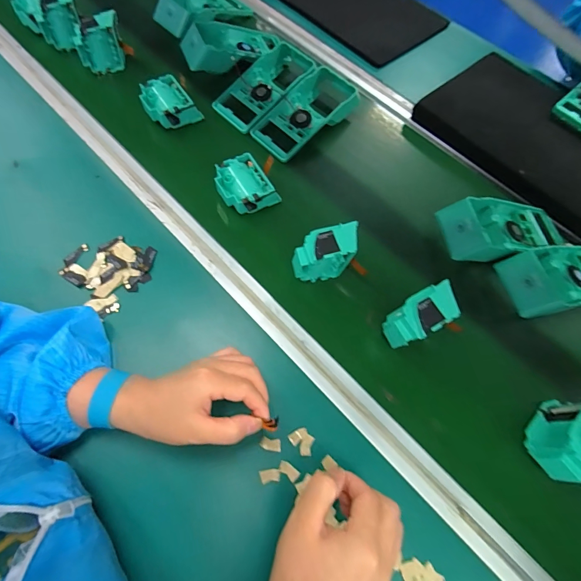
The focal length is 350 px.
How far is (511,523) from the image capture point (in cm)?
39.3

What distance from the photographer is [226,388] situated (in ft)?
1.041

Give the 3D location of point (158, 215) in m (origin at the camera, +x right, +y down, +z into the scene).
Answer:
(-0.182, -0.104, 0.452)

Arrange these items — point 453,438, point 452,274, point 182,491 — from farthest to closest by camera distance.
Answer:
point 452,274 > point 453,438 > point 182,491

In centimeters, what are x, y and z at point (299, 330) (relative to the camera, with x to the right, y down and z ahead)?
(0.8, 4.6, 43.1)

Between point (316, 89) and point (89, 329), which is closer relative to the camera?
point (89, 329)

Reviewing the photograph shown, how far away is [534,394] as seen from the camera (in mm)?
454

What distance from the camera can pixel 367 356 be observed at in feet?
1.439

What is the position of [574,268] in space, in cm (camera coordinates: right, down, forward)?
(38.6, -3.4, 51.1)

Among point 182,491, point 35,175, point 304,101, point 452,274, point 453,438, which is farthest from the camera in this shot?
point 35,175

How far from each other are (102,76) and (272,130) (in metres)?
0.315

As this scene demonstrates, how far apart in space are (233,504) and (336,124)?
55.0cm

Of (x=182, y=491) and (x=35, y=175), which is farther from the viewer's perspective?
(x=35, y=175)

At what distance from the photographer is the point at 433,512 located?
38.7cm

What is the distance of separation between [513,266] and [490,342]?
4.06 inches

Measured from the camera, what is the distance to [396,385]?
0.432 m

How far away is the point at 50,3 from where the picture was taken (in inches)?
19.08

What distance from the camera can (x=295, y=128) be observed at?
53.2 cm

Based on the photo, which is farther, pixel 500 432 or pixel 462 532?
pixel 500 432

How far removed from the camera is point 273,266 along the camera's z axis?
0.465 meters

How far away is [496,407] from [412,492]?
0.148 meters

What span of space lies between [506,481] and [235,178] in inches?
18.68

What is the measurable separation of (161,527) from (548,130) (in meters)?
0.800
